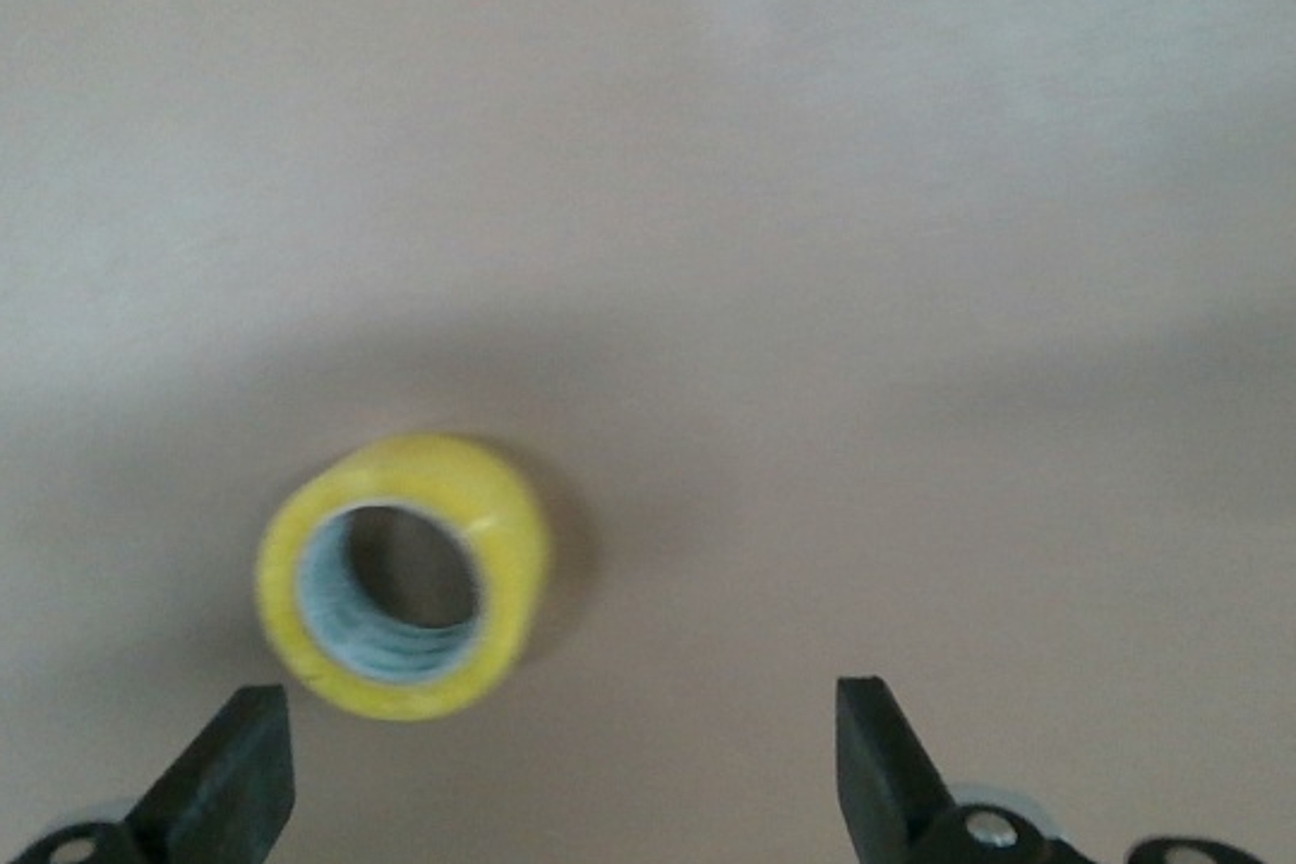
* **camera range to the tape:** 38 cm
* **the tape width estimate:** 11 cm
